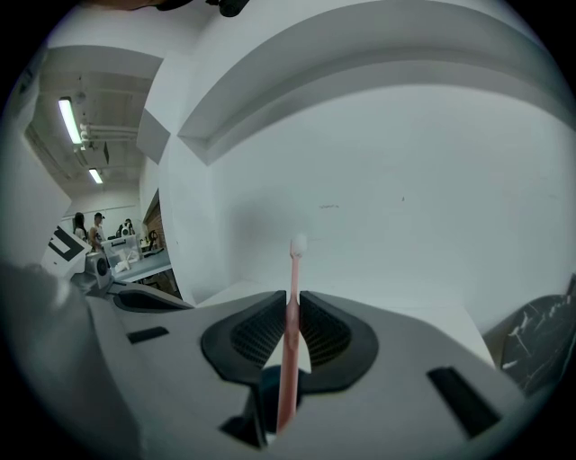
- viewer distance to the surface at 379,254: 281 millimetres
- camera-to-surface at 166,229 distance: 532 millimetres
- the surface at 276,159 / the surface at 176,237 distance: 493 millimetres
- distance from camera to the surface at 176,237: 459 millimetres
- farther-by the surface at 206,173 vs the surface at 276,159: 189 millimetres
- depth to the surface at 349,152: 271 millimetres
